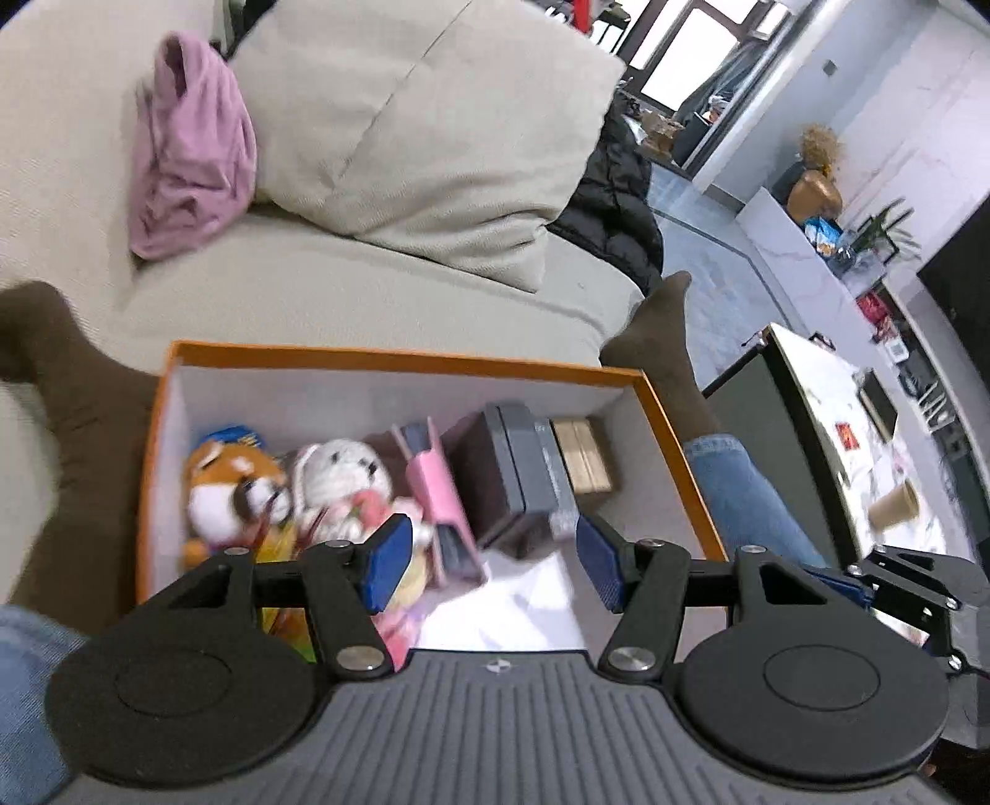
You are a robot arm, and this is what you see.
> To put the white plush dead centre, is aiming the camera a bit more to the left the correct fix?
yes
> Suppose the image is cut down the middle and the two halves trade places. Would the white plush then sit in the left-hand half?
no
